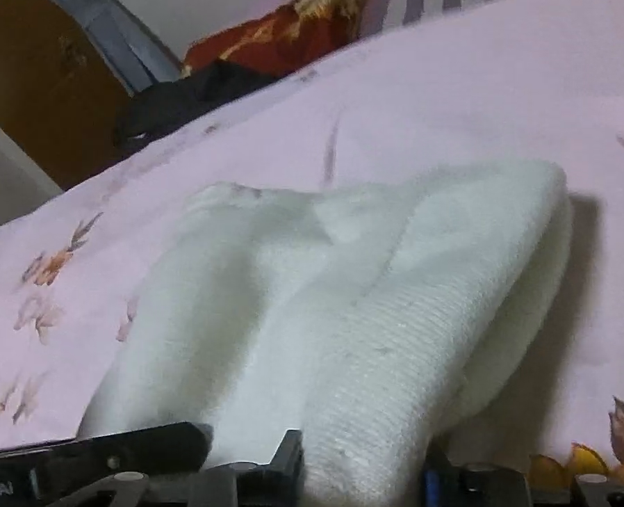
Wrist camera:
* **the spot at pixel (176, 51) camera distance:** 172.6 centimetres.
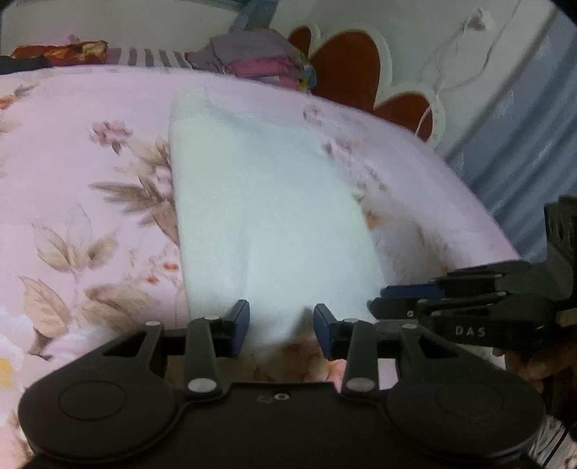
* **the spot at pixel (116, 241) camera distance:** 14.0 centimetres.
